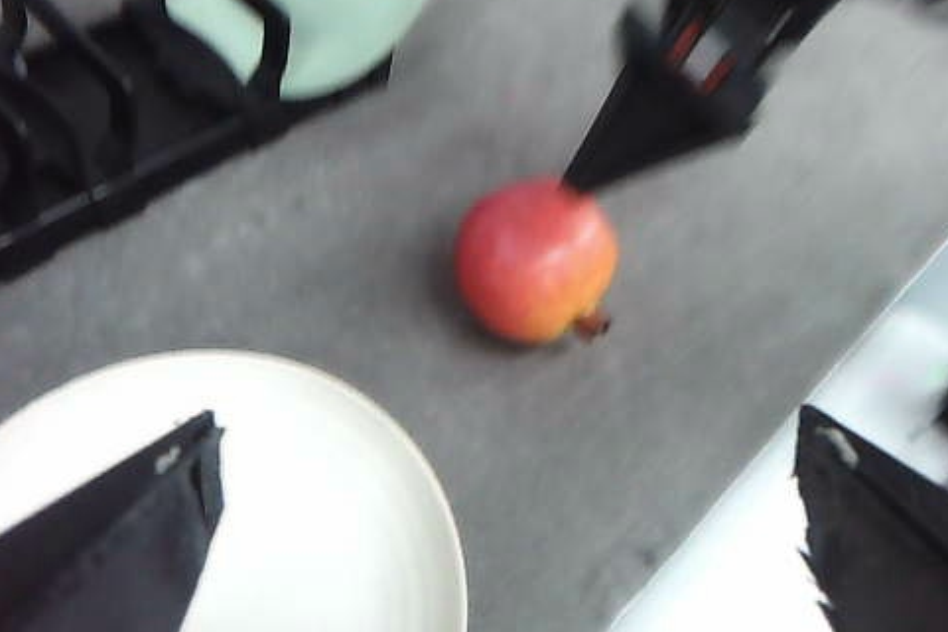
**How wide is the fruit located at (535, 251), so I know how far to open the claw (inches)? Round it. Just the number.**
3

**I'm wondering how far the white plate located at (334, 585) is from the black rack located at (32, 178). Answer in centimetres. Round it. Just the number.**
22

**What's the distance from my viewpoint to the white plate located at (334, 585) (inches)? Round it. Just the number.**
14

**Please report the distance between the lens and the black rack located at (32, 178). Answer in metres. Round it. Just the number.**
0.40

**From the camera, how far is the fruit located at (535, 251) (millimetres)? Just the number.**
418

